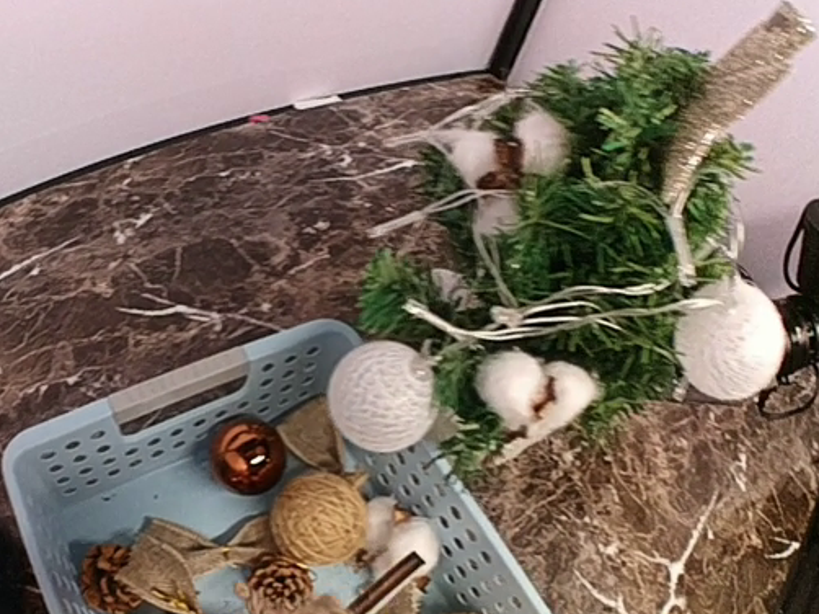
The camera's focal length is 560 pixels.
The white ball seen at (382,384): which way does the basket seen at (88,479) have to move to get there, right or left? Right
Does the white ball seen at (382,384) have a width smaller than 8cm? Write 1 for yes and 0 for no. 1
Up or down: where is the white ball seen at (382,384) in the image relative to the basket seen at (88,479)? Up
